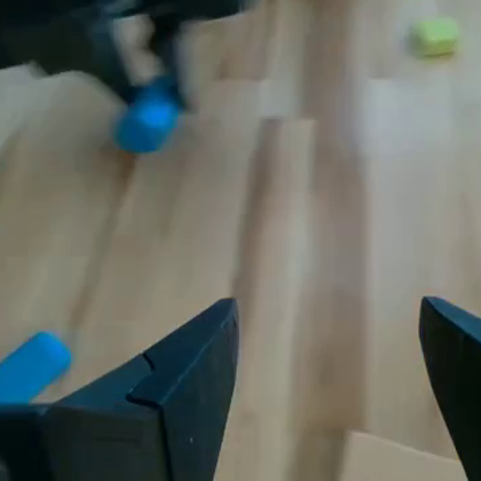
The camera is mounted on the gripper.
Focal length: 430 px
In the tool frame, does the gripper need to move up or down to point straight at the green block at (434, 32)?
up
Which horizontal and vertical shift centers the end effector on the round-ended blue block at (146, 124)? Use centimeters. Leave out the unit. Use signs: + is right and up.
-10.8, 2.8
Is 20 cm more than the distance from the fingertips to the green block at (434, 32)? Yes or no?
no
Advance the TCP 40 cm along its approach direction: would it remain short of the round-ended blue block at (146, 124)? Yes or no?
no
